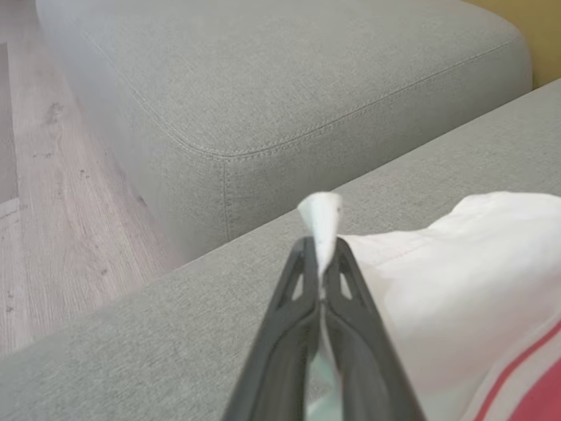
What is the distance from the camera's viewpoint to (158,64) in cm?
50.1

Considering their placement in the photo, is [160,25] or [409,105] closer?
[409,105]

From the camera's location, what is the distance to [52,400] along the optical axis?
18.7 centimetres

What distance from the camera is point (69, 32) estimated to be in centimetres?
73.6

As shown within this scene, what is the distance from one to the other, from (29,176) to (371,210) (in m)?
0.967

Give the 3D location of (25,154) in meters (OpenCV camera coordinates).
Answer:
(-0.644, -0.143, 1.042)

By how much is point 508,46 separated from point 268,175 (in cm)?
40.6

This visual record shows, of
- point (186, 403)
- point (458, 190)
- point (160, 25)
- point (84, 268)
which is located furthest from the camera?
point (84, 268)

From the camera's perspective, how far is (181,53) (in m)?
0.499

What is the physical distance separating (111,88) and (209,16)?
0.168m

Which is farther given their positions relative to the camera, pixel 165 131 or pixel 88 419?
pixel 165 131

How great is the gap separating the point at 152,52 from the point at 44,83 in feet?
3.437

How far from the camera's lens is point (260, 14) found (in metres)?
0.550

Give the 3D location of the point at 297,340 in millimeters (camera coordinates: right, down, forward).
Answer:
(3, 25, 73)

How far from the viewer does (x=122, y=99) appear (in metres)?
0.515

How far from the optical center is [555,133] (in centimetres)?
28.2

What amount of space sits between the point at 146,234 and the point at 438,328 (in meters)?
0.738

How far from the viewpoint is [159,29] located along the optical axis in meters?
0.562

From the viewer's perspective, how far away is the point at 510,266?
121mm

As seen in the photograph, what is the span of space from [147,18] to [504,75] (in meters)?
0.525

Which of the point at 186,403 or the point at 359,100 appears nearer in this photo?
the point at 186,403

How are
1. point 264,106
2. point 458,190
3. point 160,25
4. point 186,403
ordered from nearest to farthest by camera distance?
point 186,403
point 458,190
point 264,106
point 160,25

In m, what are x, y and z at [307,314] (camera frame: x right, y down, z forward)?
(0.006, 0.021, 0.078)
